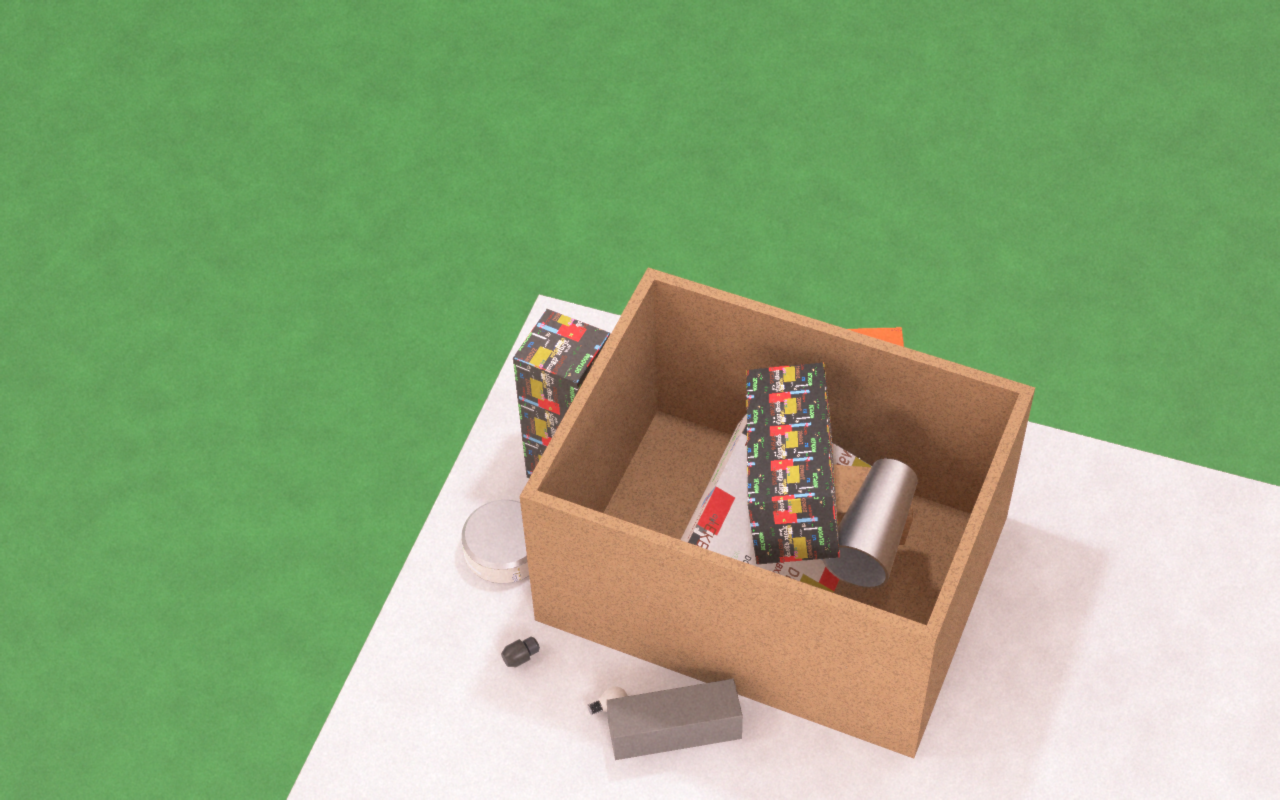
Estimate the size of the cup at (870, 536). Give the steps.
Real span ≈ 12.5 cm
Edge pixels: (849, 583), (903, 464)
Span in pixels = √((903 − 849)² + (583 − 464)²) = 131 px
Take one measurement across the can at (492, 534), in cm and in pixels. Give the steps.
Real span ≈ 8.5 cm
Edge pixels: (488, 503), (498, 582)
Span in pixels = √((498 − 488)² + (582 − 503)²) = 80 px
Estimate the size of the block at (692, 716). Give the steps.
Real span ≈ 12.5 cm
Edge pixels: (610, 730), (740, 708)
Span in pixels = √((740 − 610)² + (730 − 708)²) = 132 px
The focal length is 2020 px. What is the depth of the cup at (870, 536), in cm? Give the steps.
Depth = focal length × real span ÷ span in pixels = 2020 × 12.5 ÷ 131 = 192.7 cm
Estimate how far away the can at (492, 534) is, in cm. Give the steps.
Depth = focal length × real span ÷ span in pixels = 2020 × 8.5 ÷ 80 = 214.6 cm
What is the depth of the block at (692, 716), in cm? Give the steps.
Depth = focal length × real span ÷ span in pixels = 2020 × 12.5 ÷ 132 = 191.3 cm
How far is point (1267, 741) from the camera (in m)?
1.931
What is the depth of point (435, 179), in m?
3.578
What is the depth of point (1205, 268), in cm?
341.1
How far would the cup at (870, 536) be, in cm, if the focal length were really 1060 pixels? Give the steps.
Depth = focal length × real span ÷ span in pixels = 1060 × 12.5 ÷ 131 = 101.1 cm
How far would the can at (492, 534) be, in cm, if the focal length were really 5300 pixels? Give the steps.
Depth = focal length × real span ÷ span in pixels = 5300 × 8.5 ÷ 80 = 563.1 cm
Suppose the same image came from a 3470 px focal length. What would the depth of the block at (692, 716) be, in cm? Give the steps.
Depth = focal length × real span ÷ span in pixels = 3470 × 12.5 ÷ 132 = 328.6 cm
